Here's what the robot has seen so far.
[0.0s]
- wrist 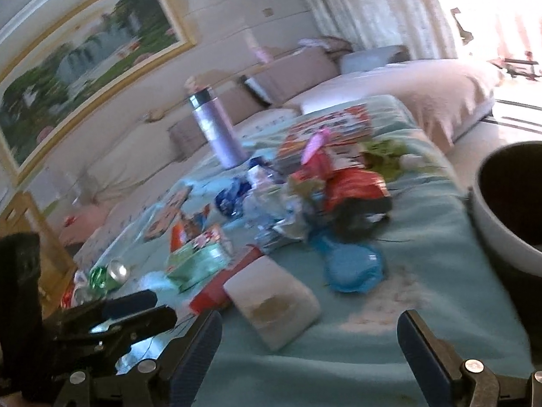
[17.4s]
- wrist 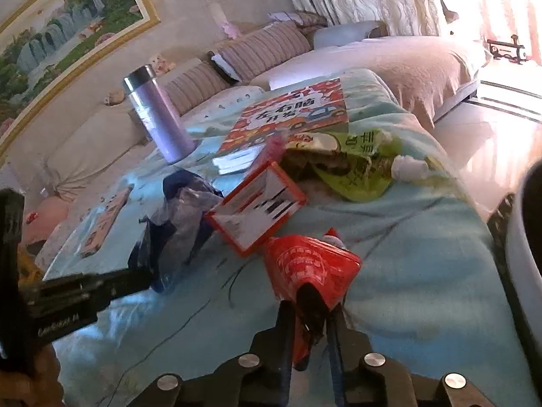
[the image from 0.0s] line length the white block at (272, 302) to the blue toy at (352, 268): 2.7 inches
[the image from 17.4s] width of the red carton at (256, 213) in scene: 2.4 inches
